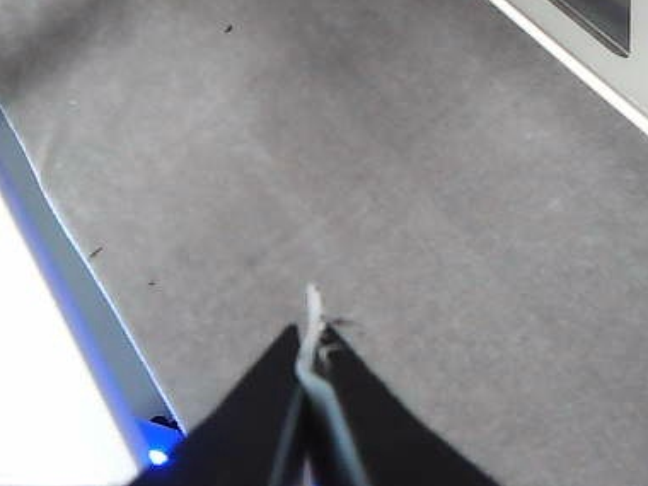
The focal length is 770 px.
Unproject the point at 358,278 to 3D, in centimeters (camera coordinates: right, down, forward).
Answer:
(1.8, 1.8, 39.8)

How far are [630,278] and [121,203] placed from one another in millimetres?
283

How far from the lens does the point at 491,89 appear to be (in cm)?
40.2

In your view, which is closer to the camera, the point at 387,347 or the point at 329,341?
the point at 329,341

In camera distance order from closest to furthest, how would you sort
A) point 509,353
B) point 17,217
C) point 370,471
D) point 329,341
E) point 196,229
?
point 370,471 → point 329,341 → point 509,353 → point 196,229 → point 17,217

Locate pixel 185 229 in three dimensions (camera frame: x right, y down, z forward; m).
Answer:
(-0.080, -0.008, 0.439)

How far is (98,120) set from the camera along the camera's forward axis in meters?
0.481

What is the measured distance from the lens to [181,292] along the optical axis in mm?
429

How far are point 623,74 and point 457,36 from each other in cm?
11.6

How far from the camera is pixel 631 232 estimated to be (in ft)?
1.183

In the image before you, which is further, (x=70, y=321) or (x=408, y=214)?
(x=70, y=321)

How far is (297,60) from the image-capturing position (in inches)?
17.59

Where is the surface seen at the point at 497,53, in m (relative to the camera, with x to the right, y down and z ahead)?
(0.092, -0.101, 0.407)

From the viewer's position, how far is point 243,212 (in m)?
0.430

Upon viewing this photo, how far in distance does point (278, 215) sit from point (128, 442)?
5.62 inches

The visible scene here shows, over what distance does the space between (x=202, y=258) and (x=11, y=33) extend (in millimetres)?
236

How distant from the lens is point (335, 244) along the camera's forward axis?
1.336ft

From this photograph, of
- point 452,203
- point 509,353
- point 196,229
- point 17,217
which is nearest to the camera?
point 509,353

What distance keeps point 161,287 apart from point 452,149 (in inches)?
7.03

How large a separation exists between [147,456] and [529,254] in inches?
8.76

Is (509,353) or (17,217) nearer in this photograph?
(509,353)

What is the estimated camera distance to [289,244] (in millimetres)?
416

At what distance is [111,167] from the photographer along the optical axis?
0.468 m
